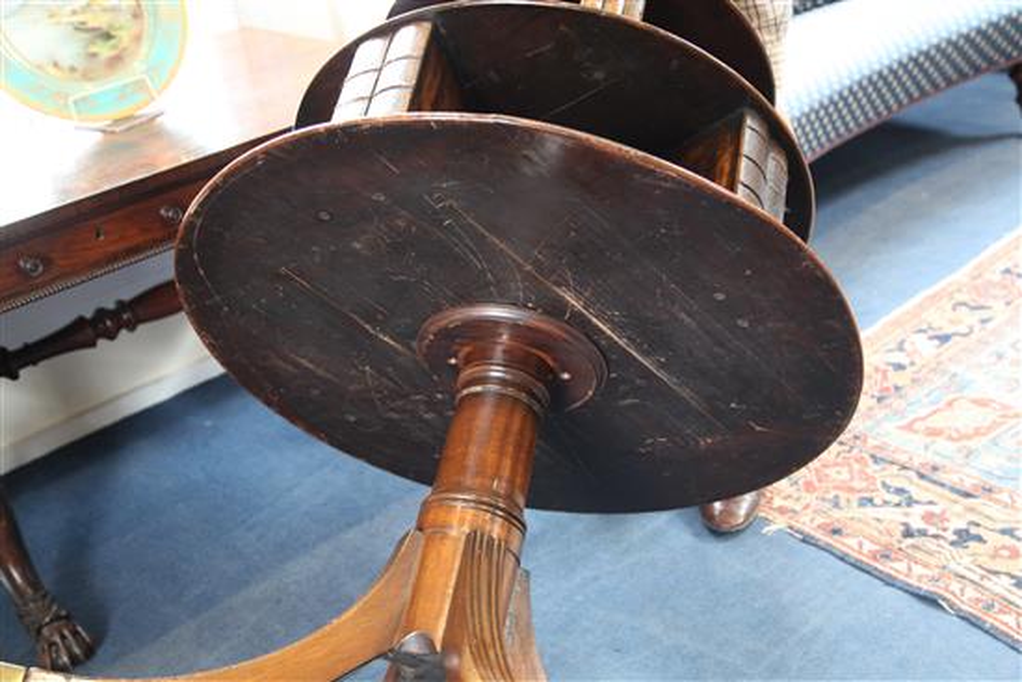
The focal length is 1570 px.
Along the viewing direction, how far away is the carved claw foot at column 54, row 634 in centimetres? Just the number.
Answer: 174
